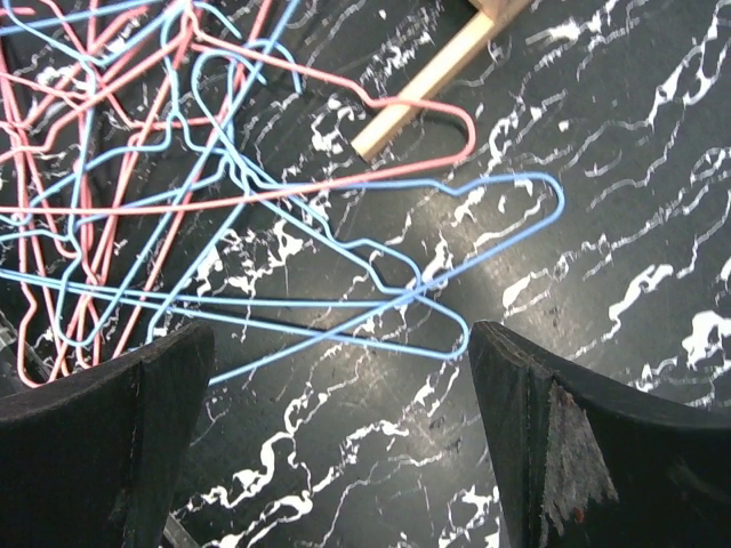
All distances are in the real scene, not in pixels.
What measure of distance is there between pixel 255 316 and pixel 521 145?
240 mm

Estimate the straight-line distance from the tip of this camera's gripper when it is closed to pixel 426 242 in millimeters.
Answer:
197

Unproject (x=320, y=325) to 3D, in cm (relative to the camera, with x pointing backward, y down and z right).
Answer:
(-35.2, 3.7, -3.6)

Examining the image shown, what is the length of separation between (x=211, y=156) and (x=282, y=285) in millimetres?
119

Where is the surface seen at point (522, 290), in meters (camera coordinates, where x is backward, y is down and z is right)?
(-0.324, 0.009, 0.113)

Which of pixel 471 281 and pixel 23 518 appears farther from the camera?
pixel 471 281

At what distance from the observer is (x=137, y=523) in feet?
0.314

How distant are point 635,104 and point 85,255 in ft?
1.441

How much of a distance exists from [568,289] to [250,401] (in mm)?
260

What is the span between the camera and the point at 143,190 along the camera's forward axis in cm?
37.3

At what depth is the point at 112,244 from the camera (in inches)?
14.94

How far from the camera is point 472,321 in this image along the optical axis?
0.332m

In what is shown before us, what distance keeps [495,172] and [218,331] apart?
0.249 meters

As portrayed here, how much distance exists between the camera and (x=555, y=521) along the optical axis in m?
0.089

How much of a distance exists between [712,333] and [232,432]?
1.197 feet

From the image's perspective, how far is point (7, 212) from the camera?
15.56 inches

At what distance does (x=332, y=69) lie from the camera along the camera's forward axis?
13.38 inches

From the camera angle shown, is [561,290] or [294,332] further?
[294,332]

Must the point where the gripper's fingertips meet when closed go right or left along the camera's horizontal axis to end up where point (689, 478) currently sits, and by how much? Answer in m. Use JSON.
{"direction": "right", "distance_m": 0.049}

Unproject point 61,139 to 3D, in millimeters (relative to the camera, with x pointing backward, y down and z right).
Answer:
(-383, -119, -263)

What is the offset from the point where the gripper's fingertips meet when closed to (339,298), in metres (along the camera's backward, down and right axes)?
(-0.199, -0.001, -0.012)

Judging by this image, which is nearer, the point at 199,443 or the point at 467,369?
the point at 467,369

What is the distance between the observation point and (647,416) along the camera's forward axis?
0.219 ft

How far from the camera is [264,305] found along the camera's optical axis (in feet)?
1.178

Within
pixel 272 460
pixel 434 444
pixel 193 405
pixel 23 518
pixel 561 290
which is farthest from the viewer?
pixel 272 460

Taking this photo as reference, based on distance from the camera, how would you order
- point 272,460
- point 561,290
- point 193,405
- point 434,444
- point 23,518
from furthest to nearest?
point 272,460 → point 434,444 → point 561,290 → point 193,405 → point 23,518

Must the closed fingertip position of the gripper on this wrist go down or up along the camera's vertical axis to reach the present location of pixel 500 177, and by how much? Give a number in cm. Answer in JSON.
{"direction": "up", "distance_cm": 8.9}
